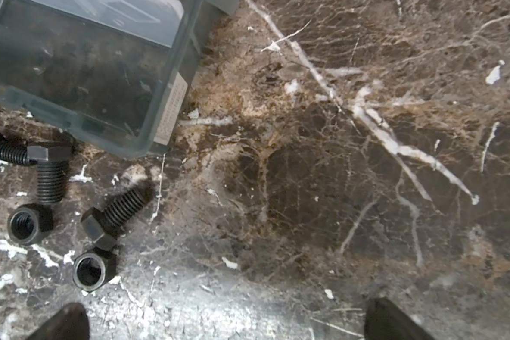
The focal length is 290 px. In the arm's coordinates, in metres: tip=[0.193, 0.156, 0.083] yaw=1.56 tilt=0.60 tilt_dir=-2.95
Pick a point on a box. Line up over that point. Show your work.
Box: at (173, 92)
Where the gripper would land: (243, 259)
Error right in the picture ≈ -0.030 m
Error up in the picture ≈ 0.083 m
Picture right, in the arm's axes = (cos(yaw), sin(yaw)) = (cos(1.56), sin(1.56)) = (0.011, 1.000)
Picture up, in the arm's axes = (-sin(yaw), cos(yaw)) = (-1.000, 0.011)
Move = error right * picture right + error up * picture up = -0.030 * (0.011, 1.000) + 0.083 * (-1.000, 0.011) = (-0.083, -0.029) m
New position = tip + move = (0.193, 0.156) + (-0.083, -0.029) = (0.110, 0.127) m
Length of the move = sqrt((-0.083)^2 + (-0.029)^2) = 0.088 m
Lined up already (within 0.02 m)? 0.088 >= 0.02, so no
